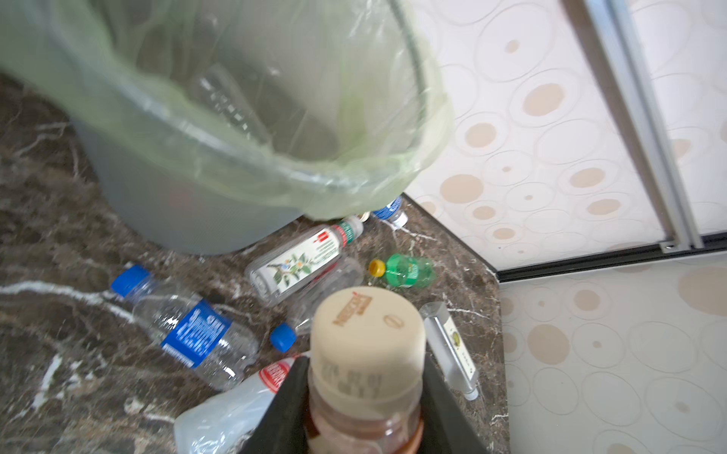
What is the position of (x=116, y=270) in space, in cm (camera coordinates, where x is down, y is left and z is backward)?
(4.4, 26.5, -27.6)

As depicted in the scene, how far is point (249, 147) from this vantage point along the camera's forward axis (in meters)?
0.103

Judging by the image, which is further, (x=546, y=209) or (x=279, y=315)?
(x=546, y=209)

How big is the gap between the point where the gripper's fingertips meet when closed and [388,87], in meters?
0.237

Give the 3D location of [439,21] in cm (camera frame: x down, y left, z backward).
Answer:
(-28.9, -11.9, -38.2)

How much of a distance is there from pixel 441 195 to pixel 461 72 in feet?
0.996

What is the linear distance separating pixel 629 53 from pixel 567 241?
0.507m

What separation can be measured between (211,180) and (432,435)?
0.357ft

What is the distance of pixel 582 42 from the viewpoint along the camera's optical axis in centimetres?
36.3

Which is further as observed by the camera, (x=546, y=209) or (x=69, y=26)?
(x=546, y=209)

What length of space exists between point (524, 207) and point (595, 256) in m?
0.291

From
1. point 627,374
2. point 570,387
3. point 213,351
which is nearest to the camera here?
point 213,351

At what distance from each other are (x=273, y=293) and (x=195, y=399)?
135 mm

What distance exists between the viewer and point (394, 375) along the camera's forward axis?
0.063 m

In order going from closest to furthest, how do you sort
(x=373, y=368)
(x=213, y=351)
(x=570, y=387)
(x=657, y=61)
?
(x=373, y=368) < (x=213, y=351) < (x=657, y=61) < (x=570, y=387)

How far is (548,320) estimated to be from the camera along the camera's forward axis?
0.766 m

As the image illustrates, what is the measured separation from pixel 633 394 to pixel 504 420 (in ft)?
0.935

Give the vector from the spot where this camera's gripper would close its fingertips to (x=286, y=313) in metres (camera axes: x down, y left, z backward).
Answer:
(0.070, 0.109, -0.284)

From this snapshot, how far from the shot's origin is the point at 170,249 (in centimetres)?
30.9

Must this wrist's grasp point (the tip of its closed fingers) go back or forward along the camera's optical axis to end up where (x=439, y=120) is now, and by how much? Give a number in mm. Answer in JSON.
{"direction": "forward", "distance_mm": 103}

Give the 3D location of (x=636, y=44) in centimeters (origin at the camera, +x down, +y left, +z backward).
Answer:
(-22.3, -36.0, -33.1)

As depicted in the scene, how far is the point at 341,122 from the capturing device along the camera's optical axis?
0.309 metres

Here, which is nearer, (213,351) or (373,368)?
(373,368)

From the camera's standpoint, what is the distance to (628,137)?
45.4cm

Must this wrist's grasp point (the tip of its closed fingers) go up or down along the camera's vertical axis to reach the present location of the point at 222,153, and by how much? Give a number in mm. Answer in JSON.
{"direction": "up", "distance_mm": 77}

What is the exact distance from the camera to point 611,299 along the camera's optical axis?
0.678 metres

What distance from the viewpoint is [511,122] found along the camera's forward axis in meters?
0.482
